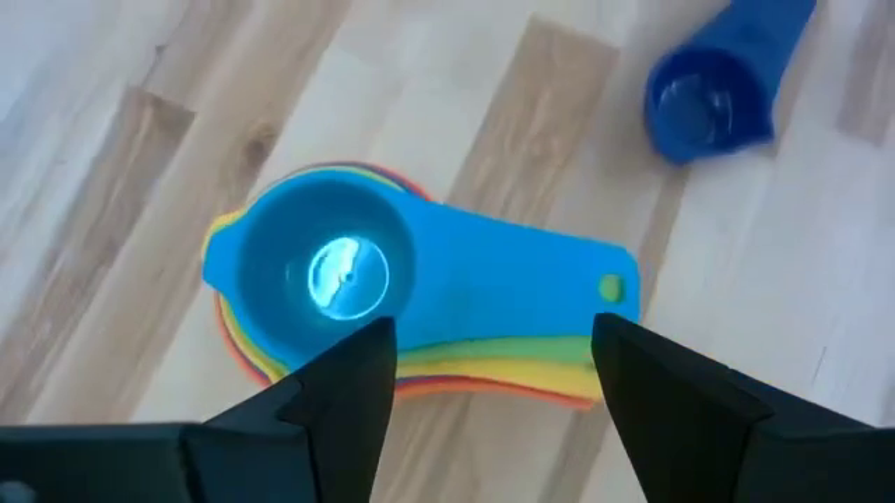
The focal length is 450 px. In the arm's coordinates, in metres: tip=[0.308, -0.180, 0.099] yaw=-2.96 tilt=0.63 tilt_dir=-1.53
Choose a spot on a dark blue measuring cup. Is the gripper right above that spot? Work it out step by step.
Dark blue measuring cup: at (713, 84)
Going straight down, the gripper lands at: (472, 344)
Offset right in the picture ≈ 0.124 m
Offset up in the picture ≈ 0.125 m
Picture right, in the arm's axes = (cos(yaw), sin(yaw)) = (cos(-2.96), sin(-2.96)) = (-0.984, -0.181)
Picture up, in the arm's axes = (-sin(yaw), cos(yaw)) = (0.181, -0.984)
Move = offset right * picture right + offset up * picture up = 0.124 * (-0.984, -0.181) + 0.125 * (0.181, -0.984) = (-0.099, -0.145) m
Target = tip + move = (0.308, -0.180) + (-0.099, -0.145) = (0.209, -0.325) m
Distance to move = sqrt((-0.099)^2 + (-0.145)^2) = 0.176 m
Lined up (within 0.02 m)? 0.176 >= 0.02, so no
